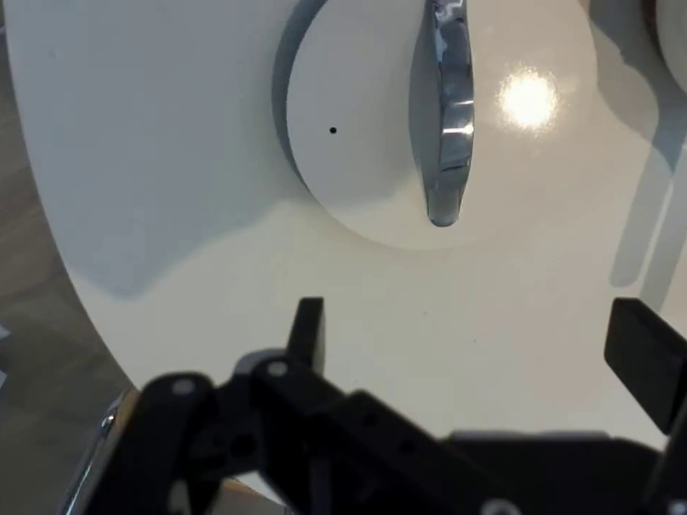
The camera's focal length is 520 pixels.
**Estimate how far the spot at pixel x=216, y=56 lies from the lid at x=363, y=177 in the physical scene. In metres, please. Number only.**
0.118

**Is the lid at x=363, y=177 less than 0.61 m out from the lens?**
yes

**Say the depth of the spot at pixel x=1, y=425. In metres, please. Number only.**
1.534

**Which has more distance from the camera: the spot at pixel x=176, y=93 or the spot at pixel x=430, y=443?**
spot at pixel x=176, y=93

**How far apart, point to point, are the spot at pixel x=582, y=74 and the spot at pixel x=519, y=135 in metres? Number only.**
0.052

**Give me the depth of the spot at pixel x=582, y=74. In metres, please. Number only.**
0.325

